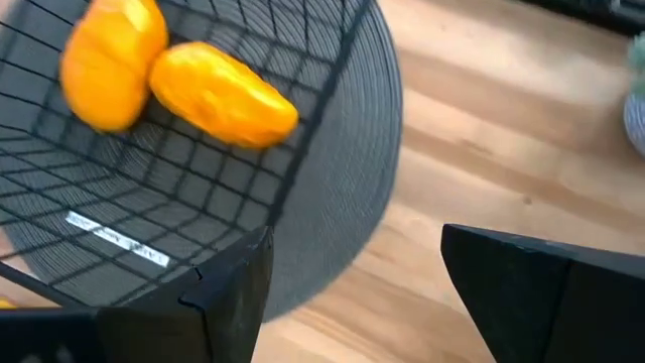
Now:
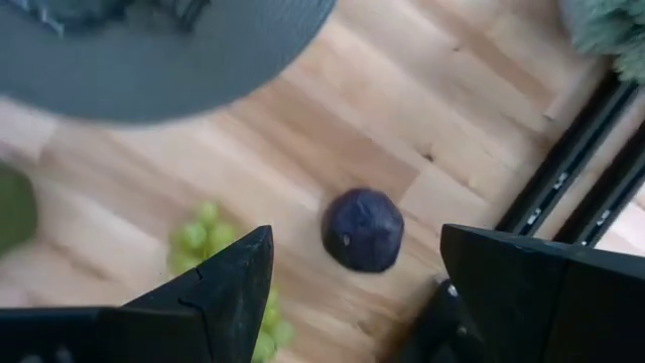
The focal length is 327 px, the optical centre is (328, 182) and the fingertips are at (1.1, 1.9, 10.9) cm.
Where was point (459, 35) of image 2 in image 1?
[526, 188]
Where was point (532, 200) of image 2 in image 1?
out of view
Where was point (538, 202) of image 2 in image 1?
out of view
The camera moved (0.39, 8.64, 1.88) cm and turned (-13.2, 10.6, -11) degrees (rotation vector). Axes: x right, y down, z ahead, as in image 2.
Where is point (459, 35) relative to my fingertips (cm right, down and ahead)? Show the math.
In image 1: (526, 188)
Lens distortion: small
Without the rotation = (526, 188) rotated by (13.2, -10.6, 11) degrees = (455, 144)
Disparity in y = 144 - 35 = 109 px
Pixels from centre = 144 - 182 = -38 px
Depth = (focal length * move down - pixels from centre * move ahead) / disparity = (327 * 8.64 - (-38) * 1.88) / 109 = (2825.28 - (-71.44)) / 109 = 2896.72 / 109 = 26.6 cm
Right of the camera = (x - centre x) * depth / focal length = (459 - 328) * 26.6 / 327 = 10.7 cm
Down from the camera = (y - centre y) * depth / focal length = (35 - 182) * 26.6 / 327 = -12.0 cm
Offset = (right, down, depth) - fingertips = (10.7, -12.0, 26.6) - (1.1, 1.9, 10.9) = (9.6, -13.9, 15.7) cm
Would closing now pinch that exact spot? no
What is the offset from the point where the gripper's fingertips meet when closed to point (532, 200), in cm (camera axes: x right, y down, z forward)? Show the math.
In image 1: out of view, so can't triangulate
Depth: about 27.6 cm
Right of the camera: about 17.4 cm
Down from the camera: about 1.5 cm
Offset = (right, down, depth) - fingertips = (17.4, 1.5, 27.6) - (1.1, 1.9, 10.9) = (16.3, -0.4, 16.7) cm
Would closing now pinch that exact spot? no
